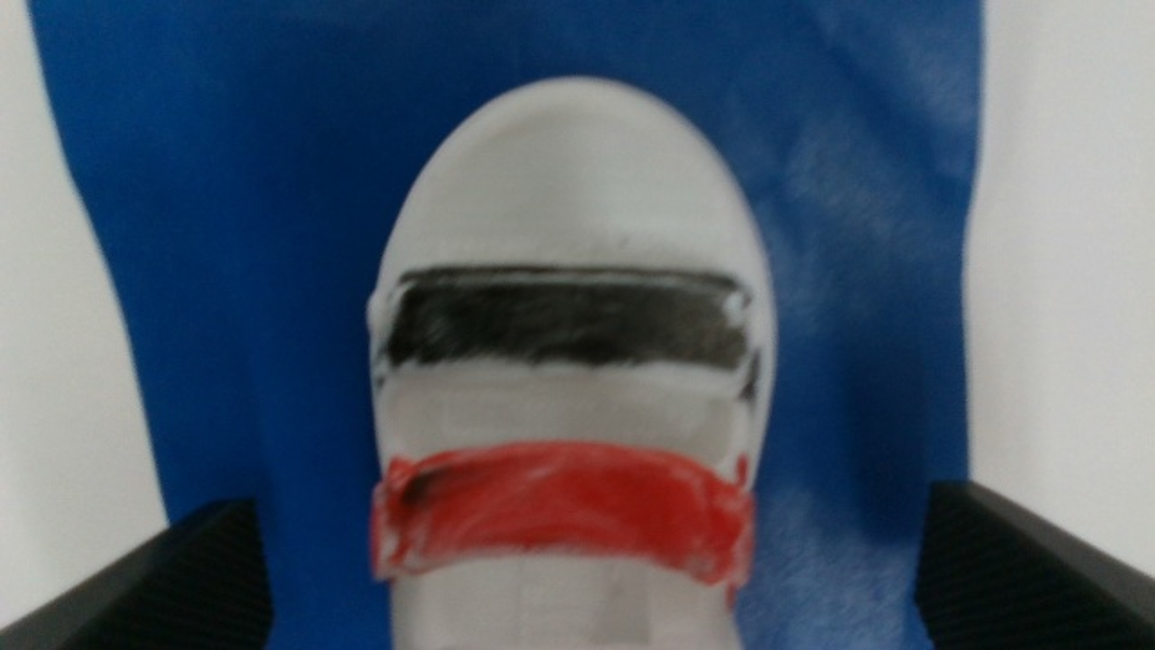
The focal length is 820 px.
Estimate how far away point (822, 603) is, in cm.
13.6
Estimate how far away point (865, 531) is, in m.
0.132
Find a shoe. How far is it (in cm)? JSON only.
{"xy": [569, 416], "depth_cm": 10.5}
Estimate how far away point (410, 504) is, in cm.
10.3
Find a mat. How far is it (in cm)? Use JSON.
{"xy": [219, 181], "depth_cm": 12.2}
